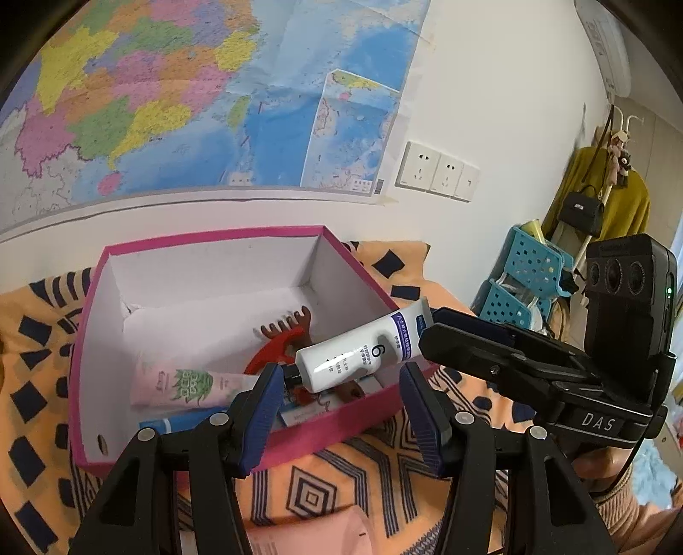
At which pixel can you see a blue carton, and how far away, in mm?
(184,422), 181 mm

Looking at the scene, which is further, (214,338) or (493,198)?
(493,198)

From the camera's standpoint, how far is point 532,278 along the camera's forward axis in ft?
2.34

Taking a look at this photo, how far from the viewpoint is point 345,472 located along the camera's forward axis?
213mm

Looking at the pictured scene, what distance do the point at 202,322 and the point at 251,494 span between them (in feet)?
0.70

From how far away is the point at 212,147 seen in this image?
25.7cm

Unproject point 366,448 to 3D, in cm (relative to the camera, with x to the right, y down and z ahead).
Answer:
(2.4, 15.1, 23.8)

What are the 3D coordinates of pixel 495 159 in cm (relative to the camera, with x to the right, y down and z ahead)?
(37.8, -34.5, 50.0)

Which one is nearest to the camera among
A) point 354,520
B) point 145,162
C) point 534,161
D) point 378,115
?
point 354,520

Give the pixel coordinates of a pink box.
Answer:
(324, 431)

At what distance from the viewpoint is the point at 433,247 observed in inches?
23.47

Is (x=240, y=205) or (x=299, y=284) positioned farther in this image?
(x=299, y=284)

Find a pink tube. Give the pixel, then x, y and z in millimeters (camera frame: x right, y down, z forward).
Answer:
(179, 384), at (-156, 81, 208)

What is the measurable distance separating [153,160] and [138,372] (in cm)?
24.8

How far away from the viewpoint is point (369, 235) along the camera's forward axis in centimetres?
48.1

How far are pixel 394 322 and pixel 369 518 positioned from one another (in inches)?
7.41

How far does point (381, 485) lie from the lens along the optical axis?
0.21m

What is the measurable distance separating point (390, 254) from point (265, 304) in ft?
0.83

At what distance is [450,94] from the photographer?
1.121 ft

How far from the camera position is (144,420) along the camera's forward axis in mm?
184
